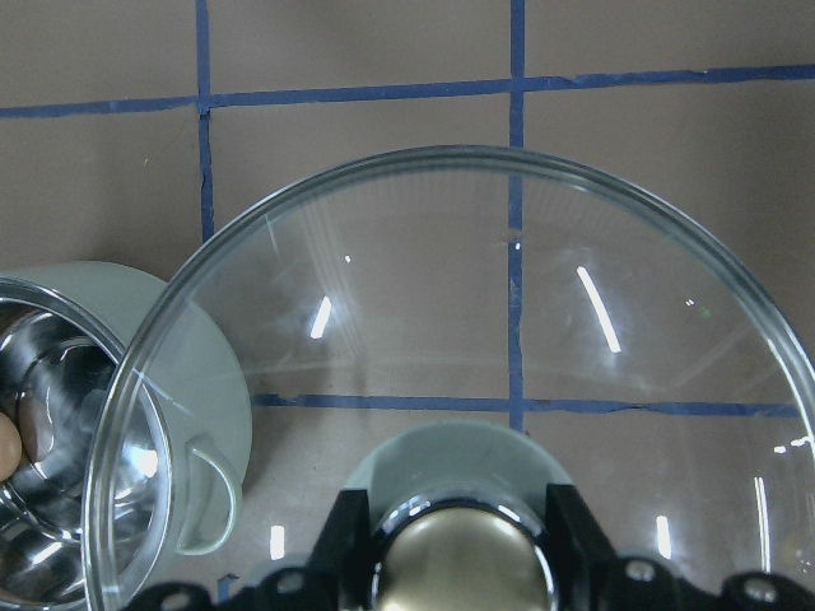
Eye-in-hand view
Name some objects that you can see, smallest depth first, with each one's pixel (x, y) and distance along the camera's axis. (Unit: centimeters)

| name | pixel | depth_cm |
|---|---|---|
| white pot | [65, 329] | 44.4 |
| metal bowl | [65, 330] | 44.4 |
| brown egg | [10, 442] | 44.5 |

